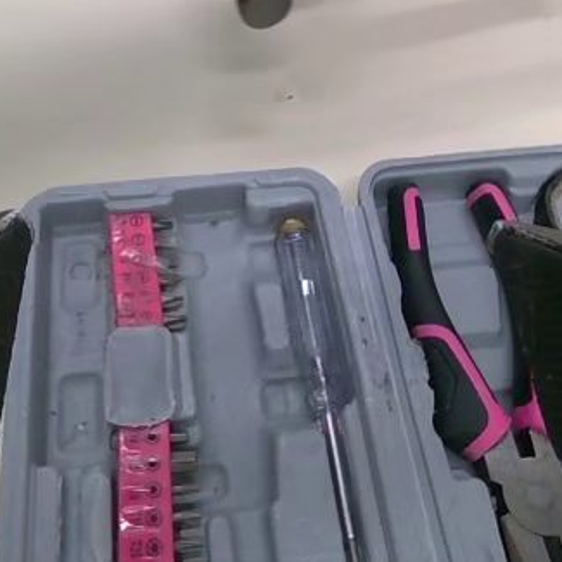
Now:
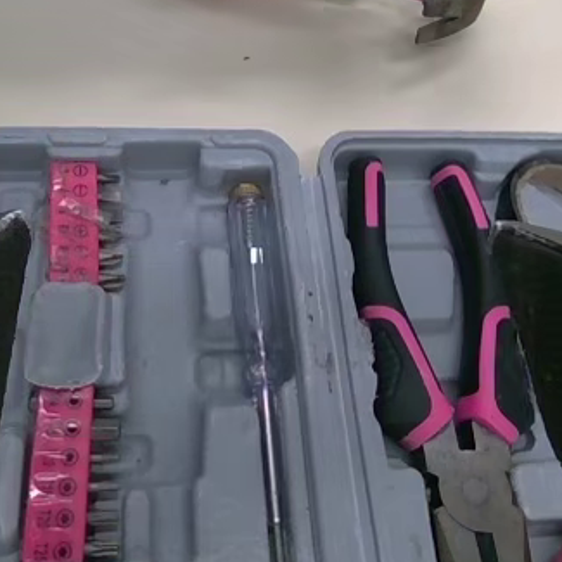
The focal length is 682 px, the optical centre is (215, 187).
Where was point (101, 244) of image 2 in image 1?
[162, 288]
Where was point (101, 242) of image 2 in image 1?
[161, 286]
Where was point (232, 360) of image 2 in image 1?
[295, 387]
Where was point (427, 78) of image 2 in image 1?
[455, 101]
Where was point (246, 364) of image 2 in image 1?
[308, 390]
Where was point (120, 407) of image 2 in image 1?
[194, 439]
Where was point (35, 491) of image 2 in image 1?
[125, 524]
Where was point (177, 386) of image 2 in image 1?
[245, 416]
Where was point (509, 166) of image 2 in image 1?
[542, 180]
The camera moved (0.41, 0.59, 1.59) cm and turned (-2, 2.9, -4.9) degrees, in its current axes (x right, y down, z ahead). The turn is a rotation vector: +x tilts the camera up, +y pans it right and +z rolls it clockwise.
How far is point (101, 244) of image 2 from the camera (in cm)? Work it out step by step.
Same point in image 1: (162, 288)
Lens distortion: small
Without the rotation = (162, 288) rotated by (2, -2.9, 4.9) degrees = (120, 258)
Parallax in x = 120 - 101 = 19 px
Pixels from centre = 120 - 215 = -95 px
Depth = (focal length · move right - pixels from centre · move ahead) / parallax = (682 · 0.41 - (-95) · 1.59) / 19 = (279.62 - (-151.05)) / 19 = 430.67 / 19 = 22.7 cm
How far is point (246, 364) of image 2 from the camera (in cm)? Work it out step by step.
Same point in image 1: (308, 390)
Lens distortion: small
Without the rotation = (308, 390) rotated by (2, -2.9, 4.9) degrees = (256, 369)
Parallax in x = 256 - 246 = 10 px
Pixels from centre = 256 - 215 = 41 px
Depth = (focal length · move right - pixels from centre · move ahead) / parallax = (682 · 0.41 - 41 · 1.59) / 10 = (279.62 - 65.19) / 10 = 214.43 / 10 = 21.4 cm
